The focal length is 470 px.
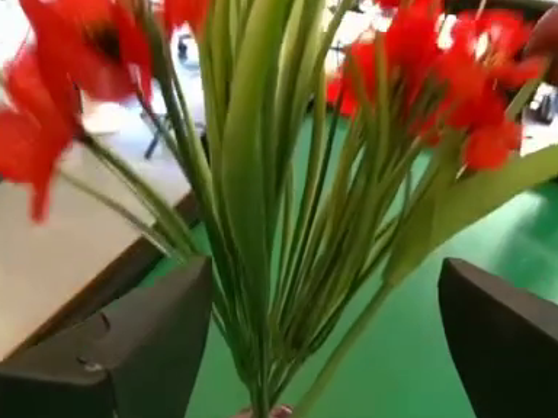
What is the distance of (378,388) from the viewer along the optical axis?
316 millimetres

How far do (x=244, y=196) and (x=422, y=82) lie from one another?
7.0 cm

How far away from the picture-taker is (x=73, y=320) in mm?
312

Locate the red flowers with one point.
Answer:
(427, 29)

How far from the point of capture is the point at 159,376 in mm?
62

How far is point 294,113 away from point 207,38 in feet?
0.086

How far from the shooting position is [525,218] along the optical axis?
48.9cm

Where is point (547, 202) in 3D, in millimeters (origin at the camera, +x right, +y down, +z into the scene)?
(300, -7, 520)

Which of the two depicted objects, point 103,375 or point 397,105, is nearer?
point 103,375

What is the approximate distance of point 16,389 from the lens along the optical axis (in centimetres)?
3.7

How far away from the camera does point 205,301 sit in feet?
0.262

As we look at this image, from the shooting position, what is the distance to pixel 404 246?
0.169 metres

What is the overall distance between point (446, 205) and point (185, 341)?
0.127m

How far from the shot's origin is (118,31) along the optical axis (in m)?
0.099

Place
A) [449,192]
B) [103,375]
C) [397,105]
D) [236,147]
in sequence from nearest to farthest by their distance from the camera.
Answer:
[103,375] → [236,147] → [397,105] → [449,192]

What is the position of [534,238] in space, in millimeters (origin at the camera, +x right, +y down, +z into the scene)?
(254, 30, 464)

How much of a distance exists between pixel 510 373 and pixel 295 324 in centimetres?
7.3

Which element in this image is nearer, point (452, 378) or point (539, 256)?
point (452, 378)
